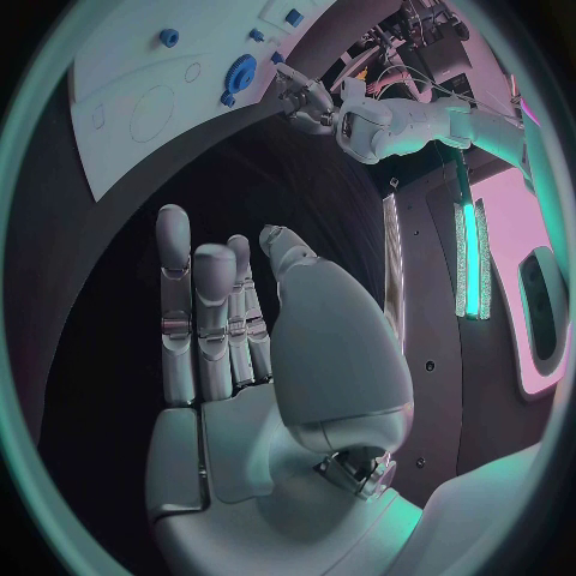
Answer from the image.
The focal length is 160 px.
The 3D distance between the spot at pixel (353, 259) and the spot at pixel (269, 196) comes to 80.8 centimeters.
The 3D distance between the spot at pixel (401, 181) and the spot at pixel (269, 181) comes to 332.8 centimeters.
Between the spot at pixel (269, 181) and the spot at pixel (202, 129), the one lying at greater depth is the spot at pixel (269, 181).
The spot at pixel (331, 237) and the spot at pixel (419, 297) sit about 115.2 centimeters from each other.
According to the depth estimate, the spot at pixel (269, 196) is 80.6 centimeters from the camera.
